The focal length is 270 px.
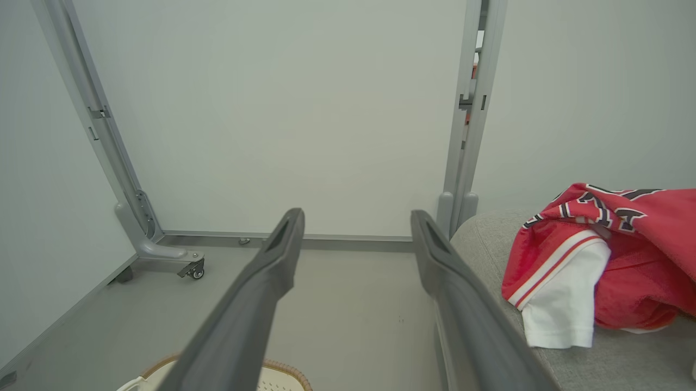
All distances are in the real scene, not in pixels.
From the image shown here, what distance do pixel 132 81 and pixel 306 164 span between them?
1.627ft

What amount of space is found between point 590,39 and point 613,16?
56 millimetres

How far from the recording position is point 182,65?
0.635m

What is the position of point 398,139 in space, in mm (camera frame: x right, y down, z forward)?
(128, -139, 674)

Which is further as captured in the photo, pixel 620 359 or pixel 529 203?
pixel 529 203

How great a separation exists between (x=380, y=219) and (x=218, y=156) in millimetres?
496

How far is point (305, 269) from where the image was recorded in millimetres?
797

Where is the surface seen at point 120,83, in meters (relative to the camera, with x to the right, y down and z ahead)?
(-0.593, -0.291, 0.666)

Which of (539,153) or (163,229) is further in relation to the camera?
(163,229)

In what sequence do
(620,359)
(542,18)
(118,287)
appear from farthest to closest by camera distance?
(118,287), (542,18), (620,359)

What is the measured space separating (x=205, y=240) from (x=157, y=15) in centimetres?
69.0

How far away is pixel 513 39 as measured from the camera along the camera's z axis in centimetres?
54.6

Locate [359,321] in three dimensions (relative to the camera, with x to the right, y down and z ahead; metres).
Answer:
(0.027, 0.302, 0.632)

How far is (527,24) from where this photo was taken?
529mm

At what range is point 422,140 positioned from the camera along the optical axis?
66.9 centimetres

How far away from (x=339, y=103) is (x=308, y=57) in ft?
0.407

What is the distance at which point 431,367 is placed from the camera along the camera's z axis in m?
0.529

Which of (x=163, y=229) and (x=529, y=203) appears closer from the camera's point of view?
(x=529, y=203)

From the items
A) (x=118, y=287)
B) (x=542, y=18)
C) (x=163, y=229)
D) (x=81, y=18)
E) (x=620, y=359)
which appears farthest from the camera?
(x=163, y=229)

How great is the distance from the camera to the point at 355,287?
28.55 inches

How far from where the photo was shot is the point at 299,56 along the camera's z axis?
0.607 metres

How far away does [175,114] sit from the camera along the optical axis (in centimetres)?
69.6

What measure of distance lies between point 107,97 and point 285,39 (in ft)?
1.718
